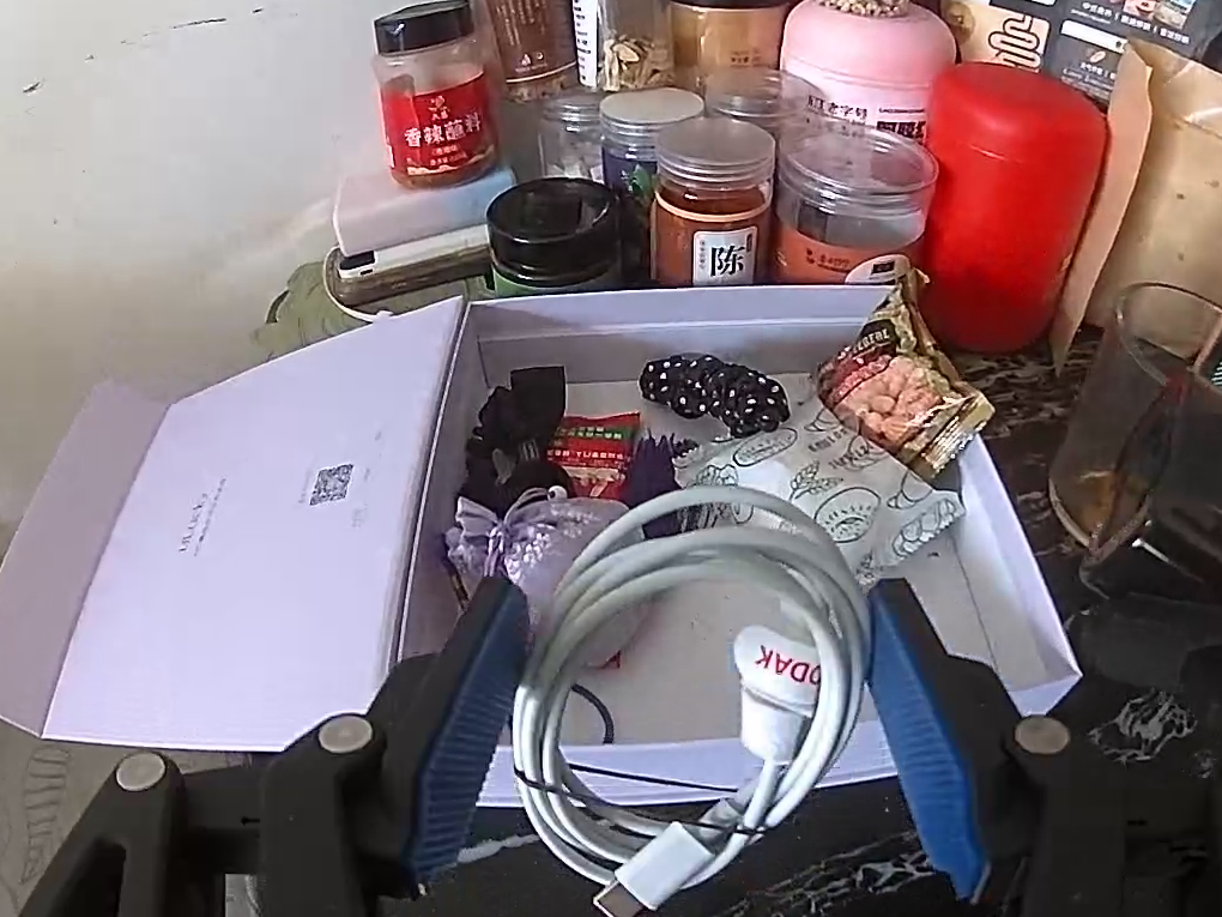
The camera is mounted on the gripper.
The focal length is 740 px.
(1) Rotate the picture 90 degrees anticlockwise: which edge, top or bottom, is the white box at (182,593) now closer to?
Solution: bottom
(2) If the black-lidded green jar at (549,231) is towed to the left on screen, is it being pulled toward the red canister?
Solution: no
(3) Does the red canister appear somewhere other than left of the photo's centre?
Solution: yes
